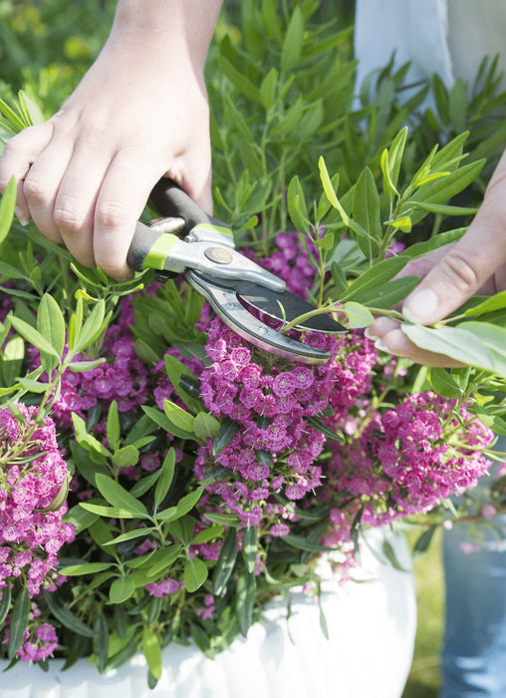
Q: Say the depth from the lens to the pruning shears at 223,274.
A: 23.6 in.
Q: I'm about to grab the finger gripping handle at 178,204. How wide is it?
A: 0.7 in.
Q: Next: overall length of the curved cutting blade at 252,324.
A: 3.5 in.
